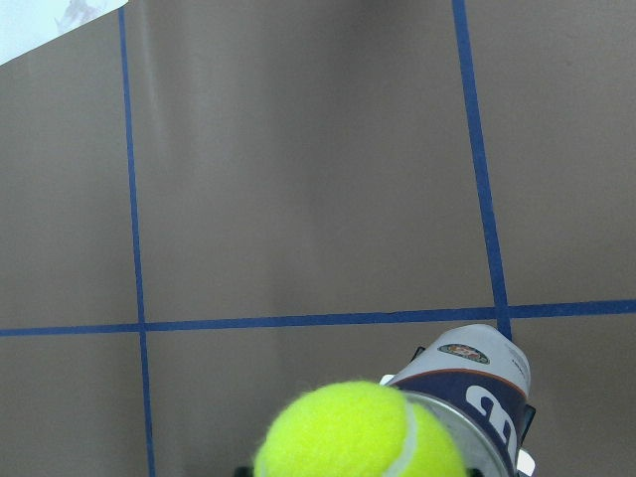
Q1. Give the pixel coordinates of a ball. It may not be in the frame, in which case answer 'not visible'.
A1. (x=358, y=433)

